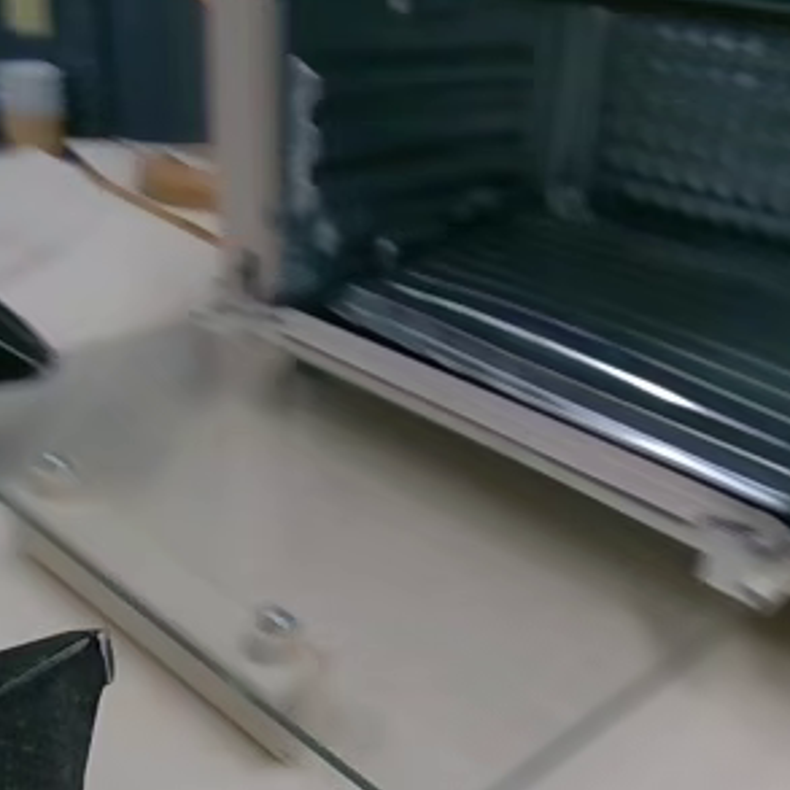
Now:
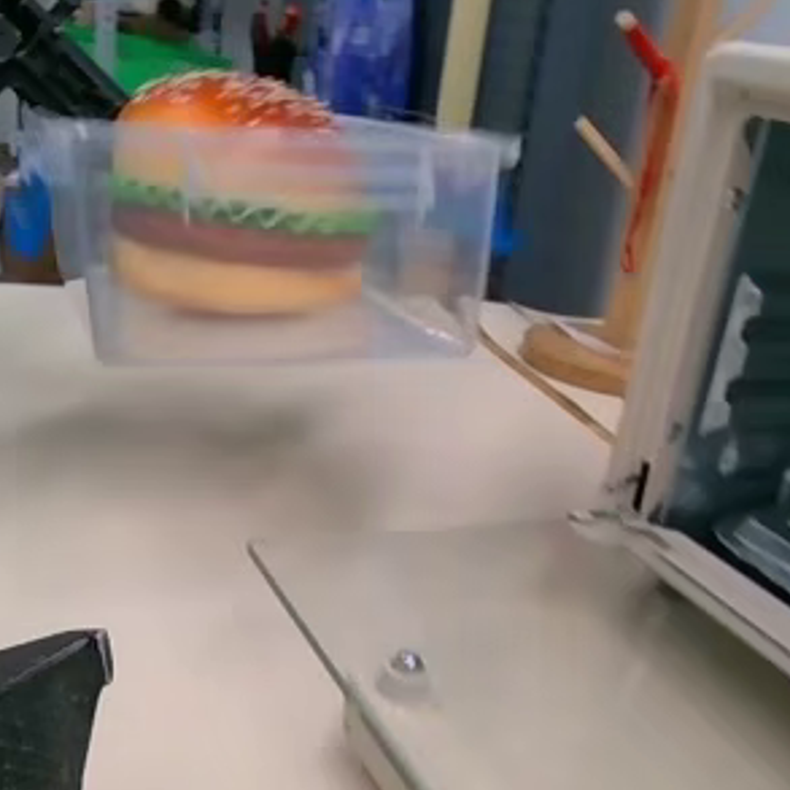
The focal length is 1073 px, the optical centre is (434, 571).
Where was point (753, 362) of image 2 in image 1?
[328, 144]
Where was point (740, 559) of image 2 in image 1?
[353, 323]
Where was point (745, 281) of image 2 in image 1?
[300, 66]
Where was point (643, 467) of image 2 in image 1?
[248, 257]
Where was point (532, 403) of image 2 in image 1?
[148, 226]
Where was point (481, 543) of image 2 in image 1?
[121, 360]
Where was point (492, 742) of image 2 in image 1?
[154, 517]
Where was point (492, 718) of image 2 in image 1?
[152, 498]
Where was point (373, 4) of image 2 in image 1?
out of view
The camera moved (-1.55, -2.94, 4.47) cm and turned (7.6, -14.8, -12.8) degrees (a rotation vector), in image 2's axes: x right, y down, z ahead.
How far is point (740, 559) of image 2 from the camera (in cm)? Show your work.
In image 1: (353, 323)
Lens distortion: small
With the camera's turn undone = (353, 323) rotated by (-7.6, 14.8, 12.8) degrees = (671, 485)
Parallax in y = 485 - 559 = -74 px
Pixels from centre = 485 - 571 = -86 px
Depth = (focal length * move down - pixels from centre * move ahead) / parallax = (1073 * (-2.94) - (-86) * 4.47) / (-74) = (-3154.62 - (-384.42)) / (-74) = -2770.2 / (-74) = 37.4 cm
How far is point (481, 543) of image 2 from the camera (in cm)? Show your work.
In image 1: (121, 360)
Lens distortion: small
With the camera's turn undone = (121, 360) rotated by (-7.6, 14.8, 12.8) degrees = (443, 479)
Parallax in y = 479 - 543 = -64 px
Pixels from centre = 479 - 571 = -92 px
Depth = (focal length * move down - pixels from centre * move ahead) / parallax = (1073 * (-2.94) - (-92) * 4.47) / (-64) = (-3154.62 - (-411.24)) / (-64) = -2743.38 / (-64) = 42.9 cm
